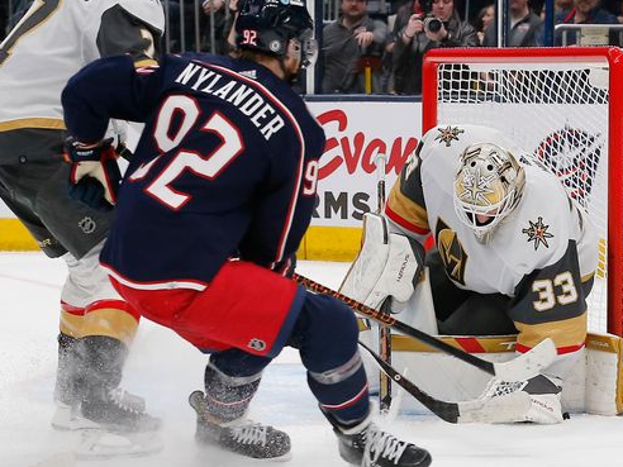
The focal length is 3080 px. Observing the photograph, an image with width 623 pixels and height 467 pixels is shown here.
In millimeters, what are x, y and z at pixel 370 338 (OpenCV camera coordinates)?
(144, 258, 7549)

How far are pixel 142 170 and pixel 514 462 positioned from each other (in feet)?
3.84

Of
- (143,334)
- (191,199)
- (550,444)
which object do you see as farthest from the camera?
(143,334)

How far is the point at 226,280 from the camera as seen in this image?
18.3 ft

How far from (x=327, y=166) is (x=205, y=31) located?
2082 millimetres

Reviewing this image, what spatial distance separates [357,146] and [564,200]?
6338 mm

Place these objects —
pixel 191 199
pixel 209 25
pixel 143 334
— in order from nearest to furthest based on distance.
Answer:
pixel 191 199
pixel 143 334
pixel 209 25

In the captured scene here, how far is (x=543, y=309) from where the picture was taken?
23.1 feet

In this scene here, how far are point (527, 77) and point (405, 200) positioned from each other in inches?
39.7

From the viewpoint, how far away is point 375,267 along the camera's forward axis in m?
7.34

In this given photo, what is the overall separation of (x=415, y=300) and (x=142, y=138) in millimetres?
1914

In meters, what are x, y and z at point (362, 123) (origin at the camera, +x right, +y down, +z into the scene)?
(0.23, -0.48, 13.54)

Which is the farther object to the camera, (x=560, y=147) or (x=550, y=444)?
(x=560, y=147)

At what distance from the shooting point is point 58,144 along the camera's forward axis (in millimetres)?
6851

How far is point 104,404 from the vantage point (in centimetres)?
655

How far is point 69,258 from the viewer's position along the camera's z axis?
7.04 m

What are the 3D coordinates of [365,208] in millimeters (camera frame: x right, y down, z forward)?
(238, -112, 13583)

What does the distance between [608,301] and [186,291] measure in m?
2.20

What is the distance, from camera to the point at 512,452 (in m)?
6.50

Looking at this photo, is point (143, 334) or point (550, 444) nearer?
point (550, 444)

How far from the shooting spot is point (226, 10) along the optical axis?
15391 mm

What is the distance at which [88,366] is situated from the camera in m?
6.61

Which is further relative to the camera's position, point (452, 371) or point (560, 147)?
point (560, 147)
